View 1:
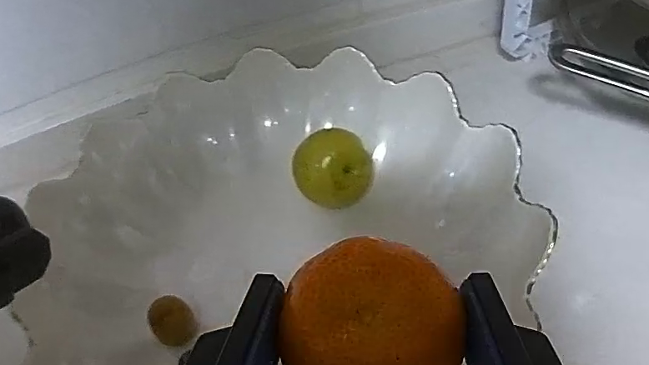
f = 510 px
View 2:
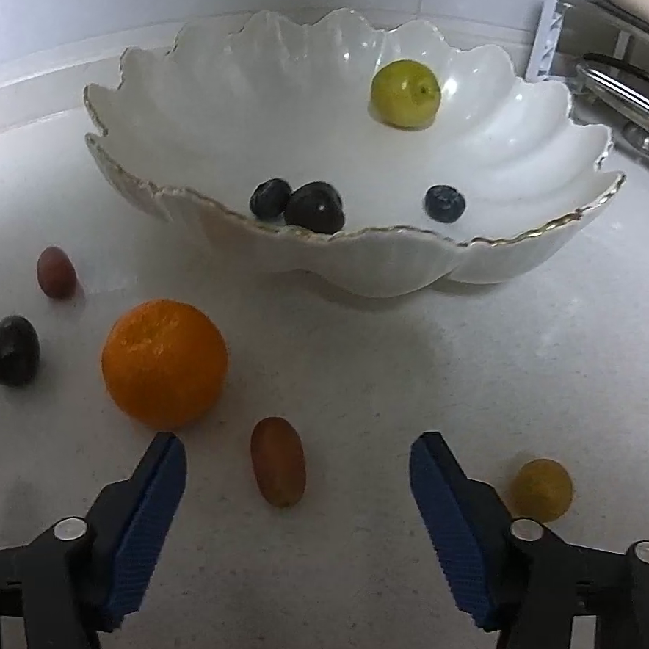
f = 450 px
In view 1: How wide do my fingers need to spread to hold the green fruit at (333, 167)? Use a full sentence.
From the image, the width of the green fruit at (333, 167) is estimated at 5.0 cm.
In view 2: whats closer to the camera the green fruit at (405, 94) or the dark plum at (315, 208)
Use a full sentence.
Comparing the green fruit at (405, 94) with the dark plum at (315, 208), the nearer to the camera is the dark plum.
